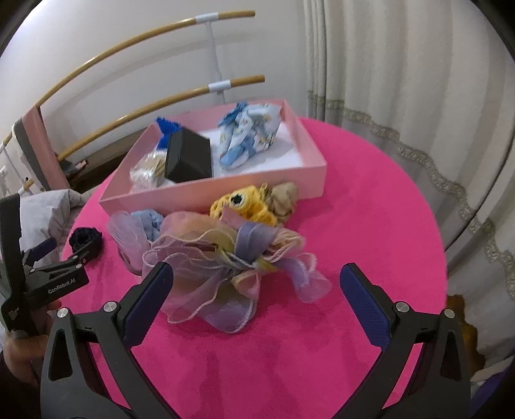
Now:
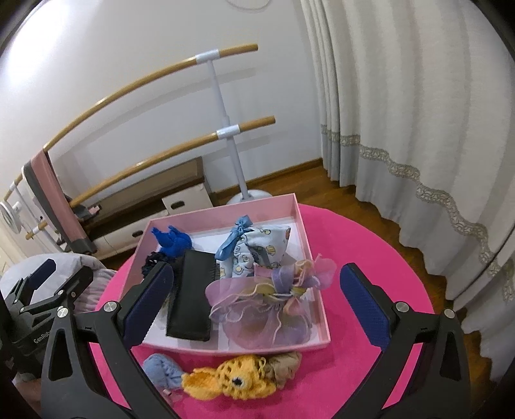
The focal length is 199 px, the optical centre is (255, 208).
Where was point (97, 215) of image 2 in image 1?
[83, 169]
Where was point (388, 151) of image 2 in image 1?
[371, 115]
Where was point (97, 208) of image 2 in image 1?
[83, 163]
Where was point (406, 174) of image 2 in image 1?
[387, 136]
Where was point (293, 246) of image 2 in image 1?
[283, 135]
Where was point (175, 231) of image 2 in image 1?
[178, 124]
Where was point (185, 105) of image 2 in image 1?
[179, 63]
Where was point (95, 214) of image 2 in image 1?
[81, 169]
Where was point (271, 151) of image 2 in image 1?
hidden
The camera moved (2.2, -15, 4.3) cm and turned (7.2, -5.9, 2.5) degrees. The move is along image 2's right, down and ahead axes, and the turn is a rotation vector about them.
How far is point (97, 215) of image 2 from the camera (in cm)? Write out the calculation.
In image 1: (83, 169)
Lens distortion: too large to triangulate
Depth ≈ 114.6 cm
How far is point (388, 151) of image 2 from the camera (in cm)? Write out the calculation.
In image 1: (371, 115)
Lens distortion: too large to triangulate
Depth ≈ 88.7 cm
